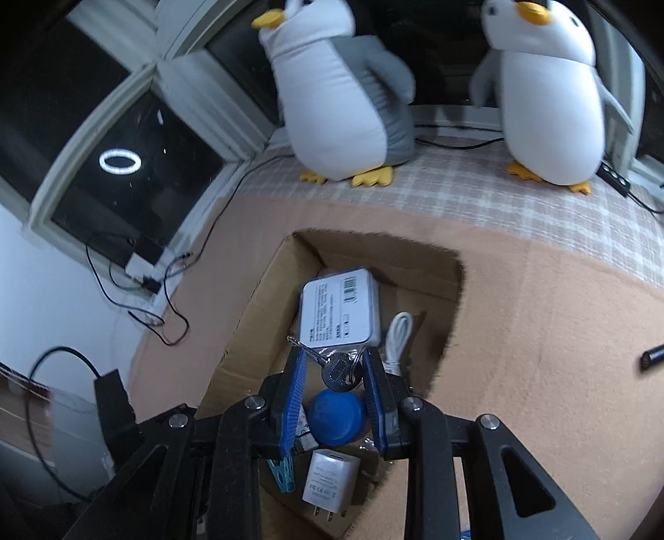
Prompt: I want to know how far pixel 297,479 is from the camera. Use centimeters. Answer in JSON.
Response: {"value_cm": 18.4}

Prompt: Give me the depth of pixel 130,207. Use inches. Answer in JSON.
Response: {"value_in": 16.1}

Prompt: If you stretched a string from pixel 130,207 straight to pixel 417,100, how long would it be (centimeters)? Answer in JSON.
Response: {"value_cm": 59.4}

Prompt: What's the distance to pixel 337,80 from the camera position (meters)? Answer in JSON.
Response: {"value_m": 0.209}

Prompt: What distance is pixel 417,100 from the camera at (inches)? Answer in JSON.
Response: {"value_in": 12.0}

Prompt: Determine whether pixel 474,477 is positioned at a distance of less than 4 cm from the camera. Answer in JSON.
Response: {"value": false}

